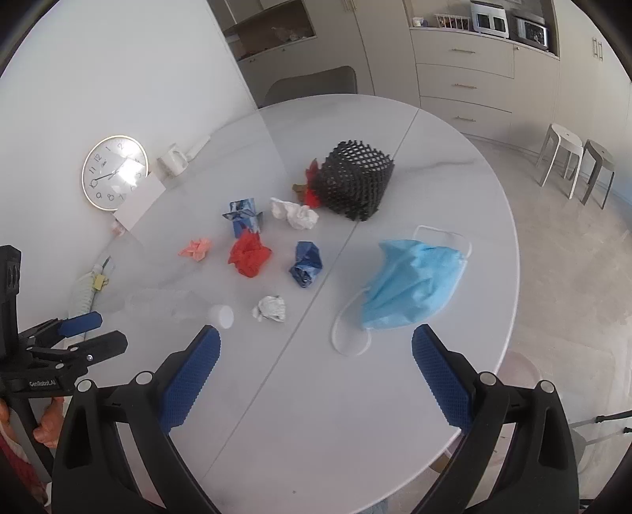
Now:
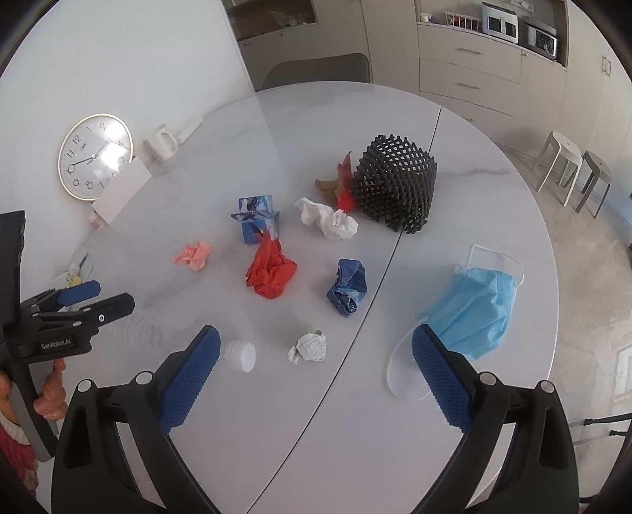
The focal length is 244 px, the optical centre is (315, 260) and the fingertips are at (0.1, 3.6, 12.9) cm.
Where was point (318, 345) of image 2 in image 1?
[276, 305]
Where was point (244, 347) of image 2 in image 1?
[222, 308]
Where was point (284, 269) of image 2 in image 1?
[259, 253]
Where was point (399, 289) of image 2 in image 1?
[349, 265]
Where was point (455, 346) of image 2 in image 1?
[384, 306]
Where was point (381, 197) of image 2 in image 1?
[339, 193]
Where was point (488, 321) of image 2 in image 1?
[410, 283]
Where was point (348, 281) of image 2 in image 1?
[302, 257]
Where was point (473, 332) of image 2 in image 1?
[397, 293]
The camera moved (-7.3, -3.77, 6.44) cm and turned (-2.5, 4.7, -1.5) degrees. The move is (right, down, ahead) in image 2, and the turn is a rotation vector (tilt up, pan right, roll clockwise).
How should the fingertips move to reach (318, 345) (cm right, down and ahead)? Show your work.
Same point in image 1: (276, 305)
Lens distortion: small
Corrected for the turn = (276, 305) rotated by (2.5, -4.7, 1.5) degrees = (254, 293)
Disparity in x = 254 - 318 = -64 px
Pixels from centre = 254 - 315 = -61 px
Depth = (focal length · move right - pixels from centre · move ahead) / disparity = (244 · (-7.3) - (-61) · 6.44) / (-64) = (-1781.2 - (-392.84)) / (-64) = -1388.36 / (-64) = 21.7 cm
Right of the camera ≈ 0.4 cm
Down from the camera ≈ 7.8 cm
From the fingertips = (right, down, depth) - fingertips = (0.4, 7.8, 21.7) - (0.1, 3.6, 12.9) = (0.3, 4.2, 8.8) cm
Is that point where the fingertips would close? no
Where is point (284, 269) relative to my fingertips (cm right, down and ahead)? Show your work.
Same point in image 1: (259, 253)
Lens distortion: small
Corrected for the turn = (259, 253) rotated by (2.5, -4.7, 1.5) degrees = (238, 240)
Disparity in x = 238 - 284 = -46 px
Pixels from centre = 238 - 315 = -77 px
Depth = (focal length · move right - pixels from centre · move ahead) / disparity = (244 · (-7.3) - (-77) · 6.44) / (-46) = (-1781.2 - (-495.88)) / (-46) = -1285.32 / (-46) = 27.9 cm
Right of the camera = (x - centre x) · depth / focal length = (284 - 315) · 27.9 / 244 = -3.5 cm
Down from the camera = (y - centre y) · depth / focal length = (269 - 260) · 27.9 / 244 = 1.0 cm
From the fingertips = (right, down, depth) - fingertips = (-3.5, 1.0, 27.9) - (0.1, 3.6, 12.9) = (-3.6, -2.6, 15.0) cm
Is that point where the fingertips would close? no
